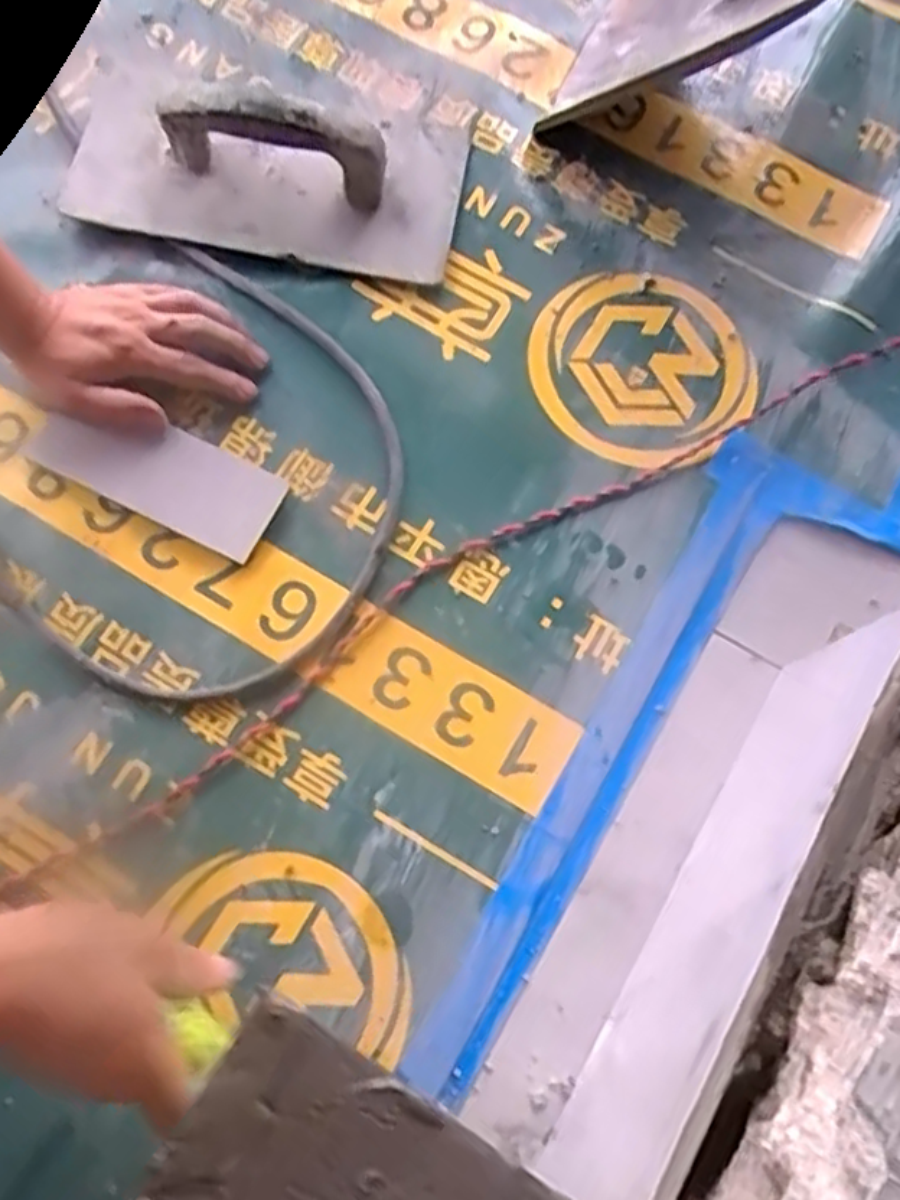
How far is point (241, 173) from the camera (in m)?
0.609
